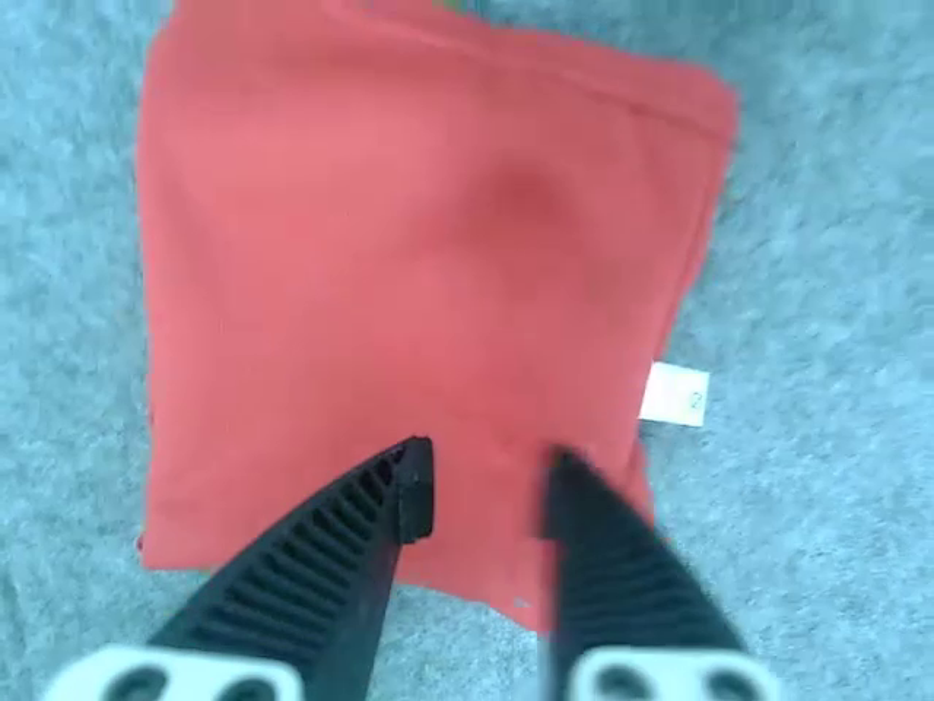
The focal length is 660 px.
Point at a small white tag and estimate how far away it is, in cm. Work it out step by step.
Location: (676, 390)
Endpoints: (671, 422), (678, 367)
Span in the image = √((678 − 671)² + (422 − 367)²) = 55 px
True span ≈ 1.9 cm
Depth = focal length × true span ÷ span in the image = 660 × 1.9 ÷ 55 = 22.8 cm
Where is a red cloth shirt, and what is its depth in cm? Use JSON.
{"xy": [426, 219], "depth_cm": 17.9}
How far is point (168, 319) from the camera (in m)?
0.18
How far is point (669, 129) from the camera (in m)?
0.18
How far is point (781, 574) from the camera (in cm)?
23.5
